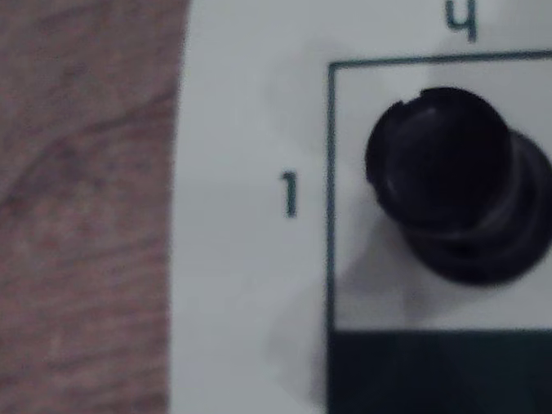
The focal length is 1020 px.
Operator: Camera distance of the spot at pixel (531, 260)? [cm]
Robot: 12.6 centimetres
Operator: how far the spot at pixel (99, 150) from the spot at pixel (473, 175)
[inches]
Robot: 2.8 inches
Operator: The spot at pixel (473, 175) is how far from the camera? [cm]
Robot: 10.1 centimetres
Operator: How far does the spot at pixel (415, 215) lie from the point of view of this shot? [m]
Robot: 0.102 metres
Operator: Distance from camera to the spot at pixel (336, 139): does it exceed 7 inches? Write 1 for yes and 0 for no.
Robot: 0
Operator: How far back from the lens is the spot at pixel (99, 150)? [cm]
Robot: 15.5 centimetres
